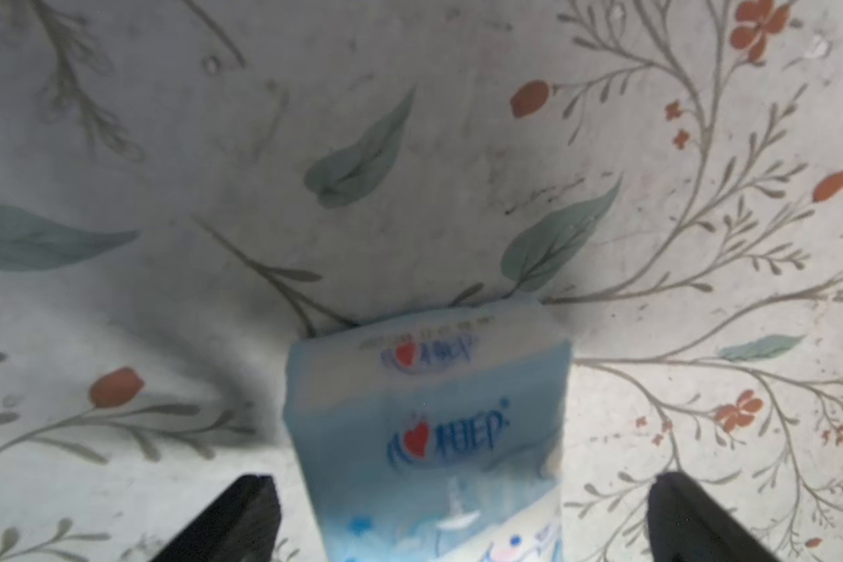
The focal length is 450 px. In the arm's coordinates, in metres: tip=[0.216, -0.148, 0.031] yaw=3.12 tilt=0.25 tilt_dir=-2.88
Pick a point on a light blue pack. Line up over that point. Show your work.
Light blue pack: at (425, 466)
Going straight down, the gripper lands at: (454, 495)
Error right in the picture ≈ -0.007 m
Error up in the picture ≈ 0.021 m
Picture right, in the arm's axes = (cos(yaw), sin(yaw)) = (cos(3.12), sin(3.12)) = (-1.000, 0.022)
Picture up, in the arm's axes = (-sin(yaw), cos(yaw)) = (-0.022, -1.000)
Move = error right × picture right + error up × picture up = -0.007 × (-1.000, 0.022) + 0.021 × (-0.022, -1.000) = (0.007, -0.021) m
Goal = tip + move = (0.216, -0.148) + (0.007, -0.021) = (0.223, -0.169) m
Distance to move = √(0.007² + (-0.021)²) = 0.022 m
Lined up before the move (within 0.02 m)? 0.022 ≥ 0.02, so no
